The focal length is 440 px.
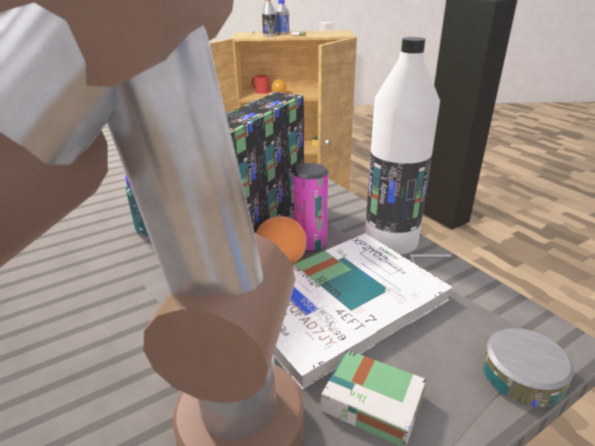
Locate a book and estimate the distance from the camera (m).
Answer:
(350,305), 0.564 m

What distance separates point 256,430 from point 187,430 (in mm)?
64

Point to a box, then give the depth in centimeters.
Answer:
(374, 397), 44.0 centimeters

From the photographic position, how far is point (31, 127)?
222 mm

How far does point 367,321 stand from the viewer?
53.9cm

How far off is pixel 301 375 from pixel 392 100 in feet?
1.197

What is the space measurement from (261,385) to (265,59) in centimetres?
213.2

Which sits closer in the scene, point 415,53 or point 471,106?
point 415,53

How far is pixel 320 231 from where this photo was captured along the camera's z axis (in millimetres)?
688

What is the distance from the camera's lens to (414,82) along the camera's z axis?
0.577m

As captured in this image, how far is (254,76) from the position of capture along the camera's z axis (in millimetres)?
2247

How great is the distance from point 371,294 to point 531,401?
211 millimetres

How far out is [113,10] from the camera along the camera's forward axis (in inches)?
8.10

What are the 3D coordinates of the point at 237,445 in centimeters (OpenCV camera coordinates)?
(-5.3, 19.6, 39.0)

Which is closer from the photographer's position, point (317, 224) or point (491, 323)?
point (491, 323)

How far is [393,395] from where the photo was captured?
17.38 inches

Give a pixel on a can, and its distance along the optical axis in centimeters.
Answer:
(312, 203), 65.8 centimeters

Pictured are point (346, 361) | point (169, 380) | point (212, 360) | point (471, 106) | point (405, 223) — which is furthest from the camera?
point (471, 106)

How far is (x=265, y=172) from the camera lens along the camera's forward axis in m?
0.693

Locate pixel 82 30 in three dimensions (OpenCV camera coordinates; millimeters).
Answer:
(-104, -93, 214)
